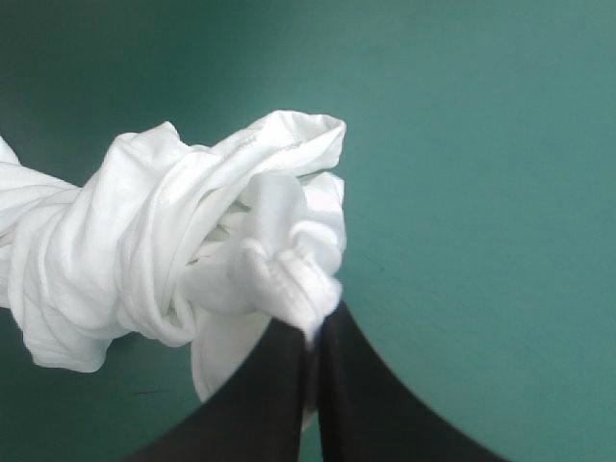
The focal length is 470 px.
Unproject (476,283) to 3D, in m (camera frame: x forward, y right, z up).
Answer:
(0.328, 0.117, -0.051)

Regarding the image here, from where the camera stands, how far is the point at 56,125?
12.85 inches

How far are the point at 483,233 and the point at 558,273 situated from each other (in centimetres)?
5.8

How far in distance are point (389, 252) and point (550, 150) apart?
13.6 centimetres

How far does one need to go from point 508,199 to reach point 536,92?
0.08 m

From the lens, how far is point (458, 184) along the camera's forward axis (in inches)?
13.18

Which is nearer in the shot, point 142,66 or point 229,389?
point 229,389

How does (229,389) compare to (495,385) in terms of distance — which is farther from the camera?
(495,385)

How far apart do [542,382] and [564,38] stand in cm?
24.3

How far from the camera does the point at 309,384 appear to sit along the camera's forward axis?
0.369ft

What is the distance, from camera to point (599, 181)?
1.111 feet

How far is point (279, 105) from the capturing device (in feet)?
1.10

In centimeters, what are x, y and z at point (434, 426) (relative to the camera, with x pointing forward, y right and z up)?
(6.8, 1.8, -3.1)

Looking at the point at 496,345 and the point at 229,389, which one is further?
the point at 496,345

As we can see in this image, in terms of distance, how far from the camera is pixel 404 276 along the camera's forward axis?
32.6 centimetres

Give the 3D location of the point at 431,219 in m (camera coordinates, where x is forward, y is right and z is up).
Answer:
(0.331, 0.087, -0.008)

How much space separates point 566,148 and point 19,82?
1.258 feet

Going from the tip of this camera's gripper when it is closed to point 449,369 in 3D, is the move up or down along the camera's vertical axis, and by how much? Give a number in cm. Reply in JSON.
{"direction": "down", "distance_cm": 7.5}

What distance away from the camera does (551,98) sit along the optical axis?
0.34 meters

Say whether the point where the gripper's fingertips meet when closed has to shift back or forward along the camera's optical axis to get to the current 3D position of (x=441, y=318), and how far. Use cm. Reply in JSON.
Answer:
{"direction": "forward", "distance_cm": 20.2}

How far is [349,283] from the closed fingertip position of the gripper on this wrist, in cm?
20.4

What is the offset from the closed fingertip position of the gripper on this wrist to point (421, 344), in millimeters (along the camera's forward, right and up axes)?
(199, 76, -59)

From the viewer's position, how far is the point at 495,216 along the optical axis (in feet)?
1.09

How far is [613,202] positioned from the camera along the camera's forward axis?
33.7 cm

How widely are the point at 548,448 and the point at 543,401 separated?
0.03 metres
